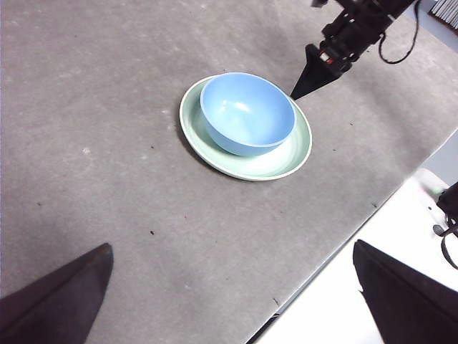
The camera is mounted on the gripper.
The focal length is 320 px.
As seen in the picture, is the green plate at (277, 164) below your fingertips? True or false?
false
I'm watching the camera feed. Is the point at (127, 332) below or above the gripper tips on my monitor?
below
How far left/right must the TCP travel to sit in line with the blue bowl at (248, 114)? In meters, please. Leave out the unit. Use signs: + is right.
+0.021
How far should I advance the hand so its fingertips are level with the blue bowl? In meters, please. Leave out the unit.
0.395
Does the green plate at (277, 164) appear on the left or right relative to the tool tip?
right
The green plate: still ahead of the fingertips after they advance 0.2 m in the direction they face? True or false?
true
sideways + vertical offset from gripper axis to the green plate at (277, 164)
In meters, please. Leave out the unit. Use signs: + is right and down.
+0.062, +0.084
